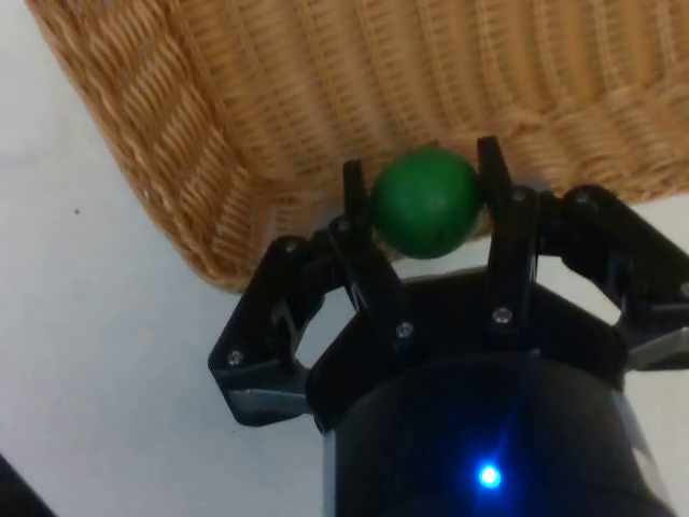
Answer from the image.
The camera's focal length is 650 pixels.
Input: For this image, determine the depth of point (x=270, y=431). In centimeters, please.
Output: 46.0 cm
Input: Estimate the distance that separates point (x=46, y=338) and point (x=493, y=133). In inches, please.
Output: 12.0 in
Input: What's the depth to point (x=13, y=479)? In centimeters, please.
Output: 50.8 cm
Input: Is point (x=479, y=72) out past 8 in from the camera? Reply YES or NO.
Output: YES
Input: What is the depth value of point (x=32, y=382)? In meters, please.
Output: 0.445 m
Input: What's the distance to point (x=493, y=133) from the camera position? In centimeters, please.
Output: 32.1 cm
